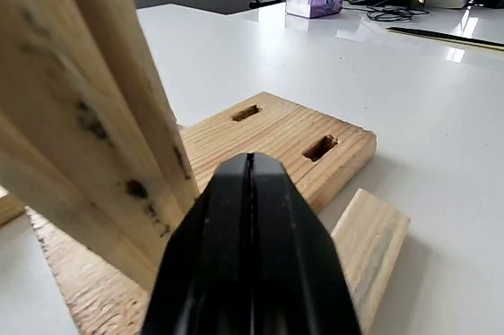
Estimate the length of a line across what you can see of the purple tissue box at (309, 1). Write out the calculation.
Physical span ≈ 14.9 cm
Edges: (286, 1), (343, 1)
Span in pixels = 343 − 286 = 57 px
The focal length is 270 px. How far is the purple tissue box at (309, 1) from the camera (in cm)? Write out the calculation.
Distance from the camera = focal length × physical span ÷ span in pixels = 270 × 14.9 ÷ 57 = 70.6 cm
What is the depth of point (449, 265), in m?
0.164
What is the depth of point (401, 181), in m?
0.222
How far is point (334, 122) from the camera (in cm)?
23.8
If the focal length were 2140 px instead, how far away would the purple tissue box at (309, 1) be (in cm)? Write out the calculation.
Distance from the camera = focal length × physical span ÷ span in pixels = 2140 × 14.9 ÷ 57 = 559.4 cm
